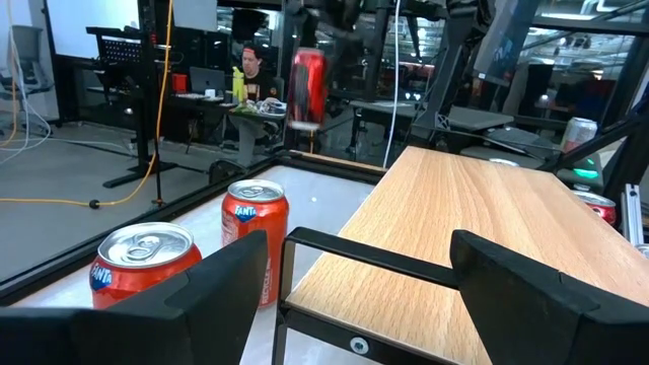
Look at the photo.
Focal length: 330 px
Operator: What is the true 3D distance from the spot at (563, 292) to the spot at (382, 96)?
Robot: The straight-line distance between the spot at (563, 292) and the spot at (382, 96) is 1.29 m.
Operator: How far from the spot at (584, 101) is the spot at (596, 47)?
Robot: Measured in 3D, the distance from the spot at (596, 47) to the spot at (584, 101) is 0.53 m.
Operator: Estimate depth: the spot at (382, 96).
Robot: The distance from the camera to the spot at (382, 96) comes out to 1.29 m.
Operator: What's the camera's distance to the spot at (584, 101)?
Robot: The spot at (584, 101) has a depth from the camera of 3.37 m.
